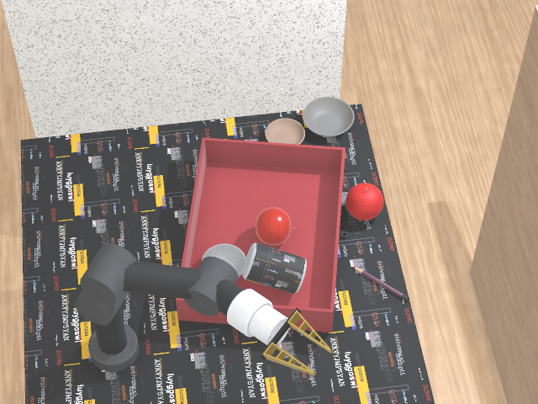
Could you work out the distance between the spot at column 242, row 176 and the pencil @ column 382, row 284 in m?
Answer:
0.39 m
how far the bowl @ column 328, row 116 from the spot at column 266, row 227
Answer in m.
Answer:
0.38 m
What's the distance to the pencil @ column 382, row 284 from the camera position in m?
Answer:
2.34 m
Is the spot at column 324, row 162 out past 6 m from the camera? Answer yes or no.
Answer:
no
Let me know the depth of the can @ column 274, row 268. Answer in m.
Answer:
2.27 m
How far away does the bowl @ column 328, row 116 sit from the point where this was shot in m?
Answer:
2.61 m
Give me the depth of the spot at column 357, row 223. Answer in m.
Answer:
2.44 m
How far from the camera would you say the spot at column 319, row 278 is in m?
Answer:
2.36 m
